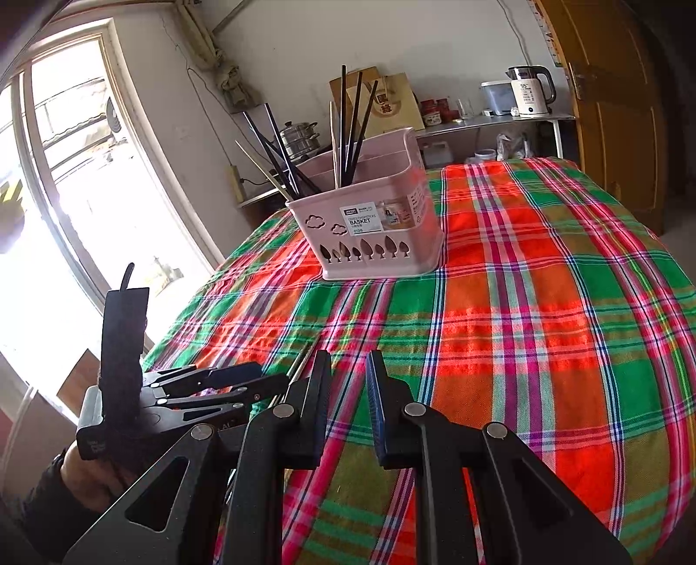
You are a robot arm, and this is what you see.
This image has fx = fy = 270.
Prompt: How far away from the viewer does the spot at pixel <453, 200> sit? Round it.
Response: Somewhere near 15 in.

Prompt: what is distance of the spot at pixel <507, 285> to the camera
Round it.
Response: 8 in or so.

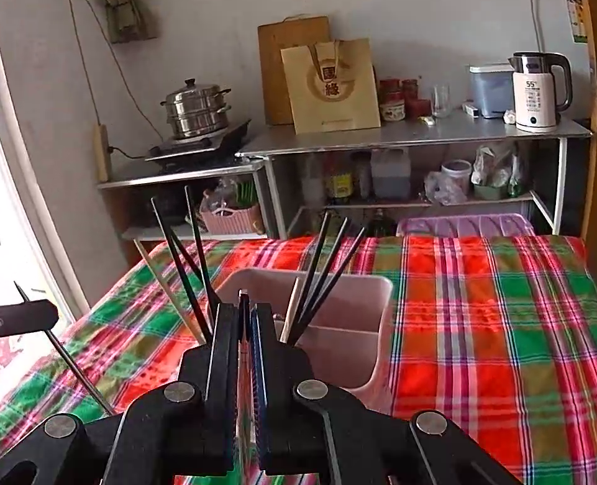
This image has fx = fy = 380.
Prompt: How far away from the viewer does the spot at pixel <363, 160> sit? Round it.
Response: Somewhere near 59 in.

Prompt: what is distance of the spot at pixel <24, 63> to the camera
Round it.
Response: 40 in or so.

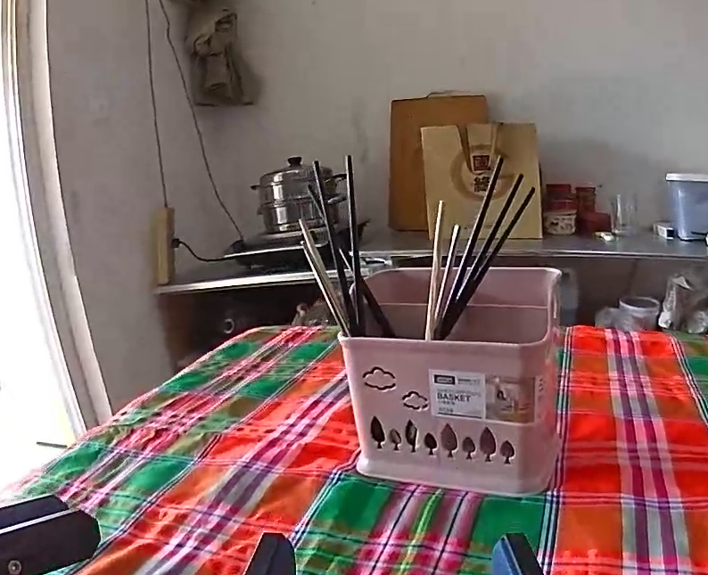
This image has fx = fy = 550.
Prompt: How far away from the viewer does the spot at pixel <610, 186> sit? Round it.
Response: Somewhere near 61 in.

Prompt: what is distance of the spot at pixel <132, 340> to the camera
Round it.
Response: 61 in or so.

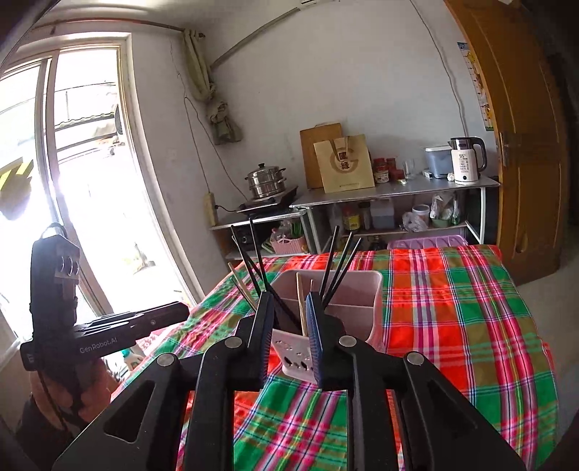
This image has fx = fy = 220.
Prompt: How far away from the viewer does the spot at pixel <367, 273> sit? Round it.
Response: Somewhere near 11 in.

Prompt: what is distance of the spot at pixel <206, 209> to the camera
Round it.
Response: 59 in or so.

